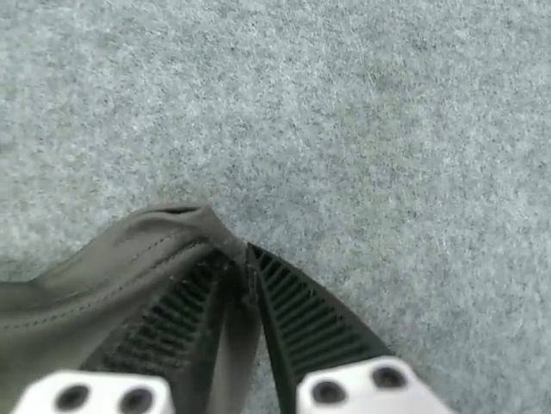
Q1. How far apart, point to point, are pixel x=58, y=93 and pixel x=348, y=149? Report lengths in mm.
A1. 118

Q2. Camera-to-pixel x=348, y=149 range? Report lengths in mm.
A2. 171

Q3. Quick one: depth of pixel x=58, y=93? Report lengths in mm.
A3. 150

